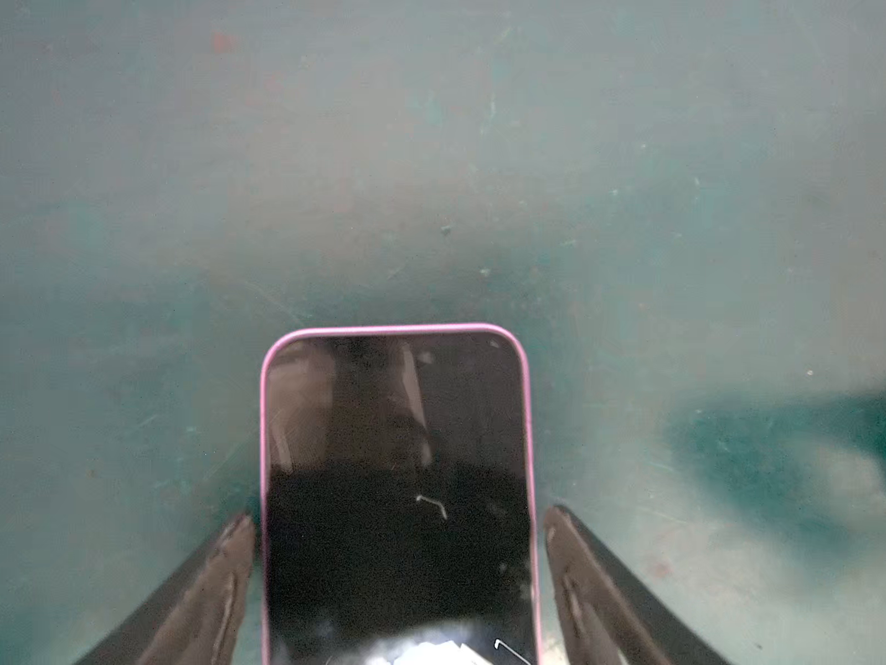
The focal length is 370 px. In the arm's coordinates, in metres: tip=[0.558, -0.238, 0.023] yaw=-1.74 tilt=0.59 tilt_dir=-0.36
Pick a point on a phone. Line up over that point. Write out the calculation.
Phone: pixel (395, 439)
Spot straight below the gripper: (391, 522)
Error right in the image ≈ 0.001 m
Error up in the image ≈ 0.020 m
Image right, in the arm's axes = (cos(yaw), sin(yaw)) = (cos(-1.74), sin(-1.74)) = (-0.168, -0.986)
Image up, in the arm's axes = (-sin(yaw), cos(yaw)) = (0.986, -0.168)
Move = error right × image right + error up × image up = 0.001 × (-0.168, -0.986) + 0.020 × (0.986, -0.168) = (0.020, -0.004) m
Goal = tip + move = (0.558, -0.238) + (0.020, -0.004) = (0.578, -0.242) m
Distance to move = √(0.020² + (-0.004)²) = 0.02040 m
Already lined up (within 0.02 m)? 0.02040 ≥ 0.02, so no
